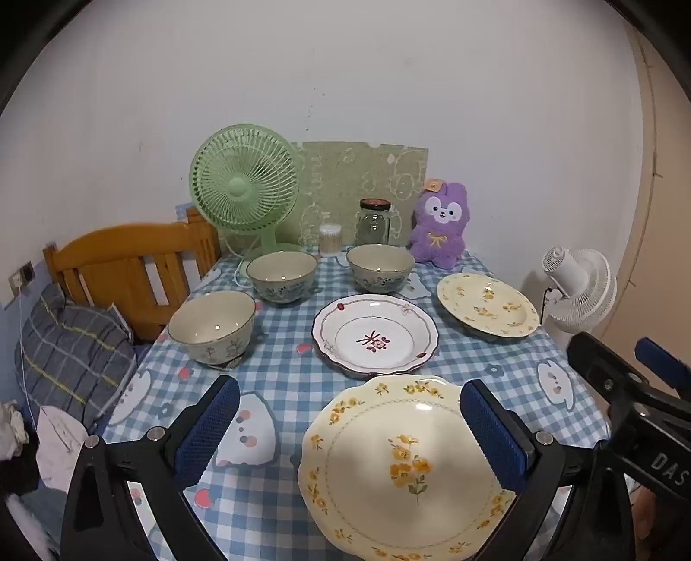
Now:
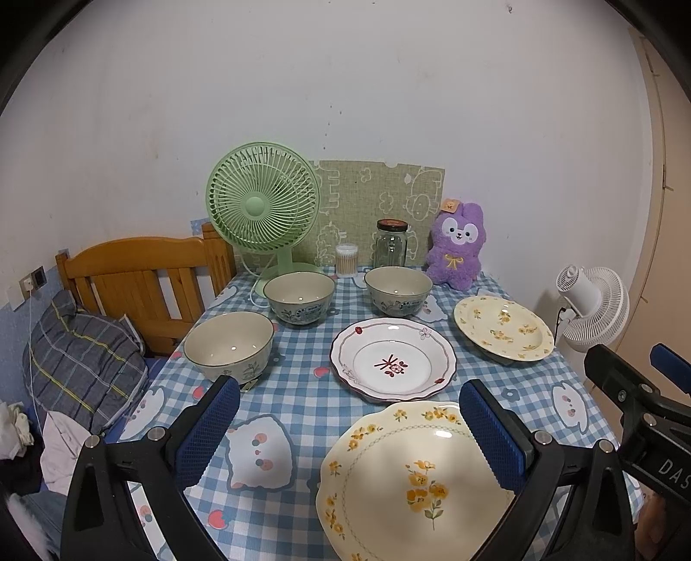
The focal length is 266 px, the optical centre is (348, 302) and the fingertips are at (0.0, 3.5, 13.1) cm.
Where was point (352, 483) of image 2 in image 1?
[334, 457]
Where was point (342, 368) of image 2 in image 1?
[323, 344]
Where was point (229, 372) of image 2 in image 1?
[212, 349]
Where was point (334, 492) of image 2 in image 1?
[316, 466]
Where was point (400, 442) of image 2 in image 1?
[382, 416]
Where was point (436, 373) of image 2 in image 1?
[418, 347]
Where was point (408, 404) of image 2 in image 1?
[390, 377]
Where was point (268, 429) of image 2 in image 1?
[252, 406]
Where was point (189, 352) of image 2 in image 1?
[174, 333]
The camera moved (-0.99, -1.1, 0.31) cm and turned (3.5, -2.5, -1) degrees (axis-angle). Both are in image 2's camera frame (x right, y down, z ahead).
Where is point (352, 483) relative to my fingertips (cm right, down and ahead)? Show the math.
In image 1: (334, 457)
Lens distortion: too large to triangulate
Depth ≈ 21.5 cm
Right of the camera ≈ 0.4 cm
Down from the camera ≈ 17.6 cm
From the fingertips = (right, down, depth) − fingertips = (0.4, 17.6, 21.5) − (0.0, 3.5, 13.1) = (0.4, 14.1, 8.4) cm
Between the fingers? no
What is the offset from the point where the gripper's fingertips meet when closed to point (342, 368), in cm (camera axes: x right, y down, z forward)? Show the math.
In image 1: (323, 344)
Lens distortion: small
Corrected for the turn = (323, 344) rotated by (-3.5, 2.5, 1) degrees = (334, 360)
Parallax in x = 334 − 342 = -8 px, too small to triangulate
Depth ≈ 33.5 cm
Right of the camera ≈ -0.8 cm
Down from the camera ≈ 8.6 cm
From the fingertips = (right, down, depth) − fingertips = (-0.8, 8.6, 33.5) − (0.0, 3.5, 13.1) = (-0.8, 5.1, 20.4) cm
Between the fingers? no
